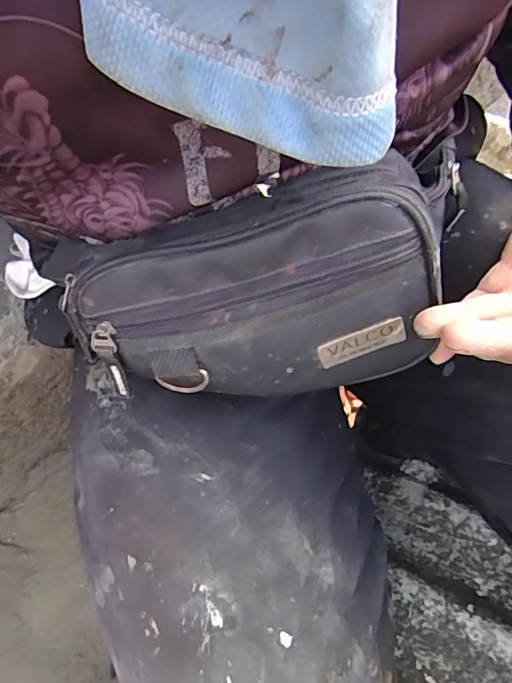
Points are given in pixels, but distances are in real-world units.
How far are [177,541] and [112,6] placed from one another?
0.785ft

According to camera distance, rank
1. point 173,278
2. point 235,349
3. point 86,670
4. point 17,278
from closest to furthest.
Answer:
point 173,278
point 235,349
point 17,278
point 86,670

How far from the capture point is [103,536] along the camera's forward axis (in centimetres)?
29.6

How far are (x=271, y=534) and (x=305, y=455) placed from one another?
0.058m

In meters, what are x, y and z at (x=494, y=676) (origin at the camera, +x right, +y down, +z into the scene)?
(0.151, 0.212, 0.317)

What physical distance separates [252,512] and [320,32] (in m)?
0.227

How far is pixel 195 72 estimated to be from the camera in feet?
0.482

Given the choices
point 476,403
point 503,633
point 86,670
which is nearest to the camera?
point 476,403

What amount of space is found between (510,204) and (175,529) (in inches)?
11.51

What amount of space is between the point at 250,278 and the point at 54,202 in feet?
0.299

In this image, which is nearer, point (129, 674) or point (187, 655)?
point (187, 655)

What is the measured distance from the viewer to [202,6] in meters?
0.136

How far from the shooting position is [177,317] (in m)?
0.246

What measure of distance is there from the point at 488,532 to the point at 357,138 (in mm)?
346

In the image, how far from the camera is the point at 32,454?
1.964 feet

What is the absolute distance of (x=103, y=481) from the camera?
30.4 cm

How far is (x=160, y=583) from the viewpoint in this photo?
0.267 meters

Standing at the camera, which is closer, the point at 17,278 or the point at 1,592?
the point at 17,278

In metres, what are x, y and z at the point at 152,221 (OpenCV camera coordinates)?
(-0.045, -0.052, 0.219)

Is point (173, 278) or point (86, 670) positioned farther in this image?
point (86, 670)

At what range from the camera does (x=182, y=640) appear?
10.07 inches

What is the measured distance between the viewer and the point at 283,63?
0.149 meters

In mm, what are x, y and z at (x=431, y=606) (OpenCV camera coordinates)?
(126, 189, 359)
